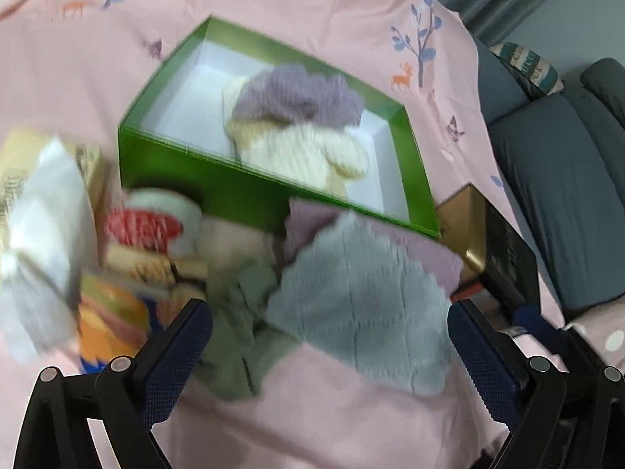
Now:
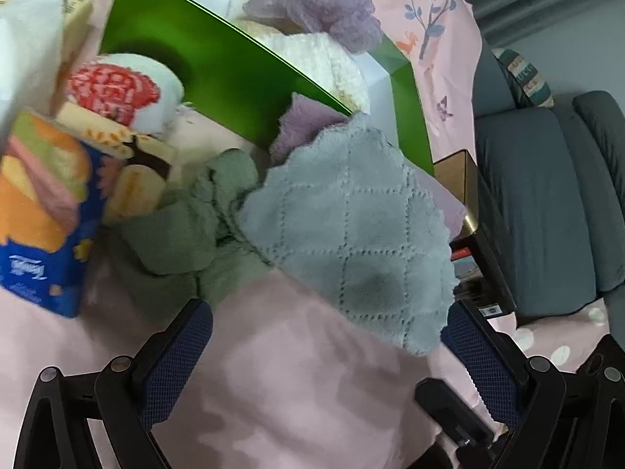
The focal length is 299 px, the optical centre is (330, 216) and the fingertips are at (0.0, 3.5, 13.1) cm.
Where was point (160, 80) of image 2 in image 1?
[179, 212]
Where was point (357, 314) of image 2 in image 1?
[371, 372]
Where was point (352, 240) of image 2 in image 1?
[358, 315]
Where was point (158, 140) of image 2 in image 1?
[191, 259]
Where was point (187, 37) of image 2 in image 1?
[190, 171]
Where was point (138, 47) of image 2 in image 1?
[152, 181]
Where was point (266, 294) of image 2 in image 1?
[301, 360]
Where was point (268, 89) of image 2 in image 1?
[269, 196]
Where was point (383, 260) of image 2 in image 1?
[386, 327]
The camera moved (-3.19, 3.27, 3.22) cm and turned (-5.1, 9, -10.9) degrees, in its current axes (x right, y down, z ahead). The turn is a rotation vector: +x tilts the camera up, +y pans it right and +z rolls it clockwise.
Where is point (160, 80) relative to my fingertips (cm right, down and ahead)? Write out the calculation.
Match in image 1: (179, 212)
Lens distortion: too large to triangulate
Depth ≈ 12.5 cm
Right of the camera ≈ -8.8 cm
Down from the camera ≈ -7.1 cm
Offset = (right, down, depth) - fingertips = (-8.8, -7.1, 12.5) - (0.0, 3.5, 13.1) = (-8.8, -10.6, -0.6) cm
Between the fingers? no
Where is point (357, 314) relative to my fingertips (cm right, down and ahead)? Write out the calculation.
Match in image 1: (371, 372)
Lens distortion: significant, but it mostly cancels in the depth
Corrected for the turn = (371, 372) rotated by (5.1, -9, 10.9) degrees = (297, 340)
Parallax in x = 297 - 357 = -60 px
Pixels from centre = 297 - 330 = -33 px
Depth = (focal length * move right - pixels from centre * move ahead) / parallax = (299 * (-3.19) - (-33) * 3.22) / (-60) = (-953.81 - (-106.26)) / (-60) = -847.55 / (-60) = 14.1 cm
Right of the camera ≈ 1.3 cm
Down from the camera ≈ 4.8 cm
Offset = (right, down, depth) - fingertips = (1.3, 4.8, 14.1) - (0.0, 3.5, 13.1) = (1.3, 1.3, 1.0) cm
Between the fingers? maybe
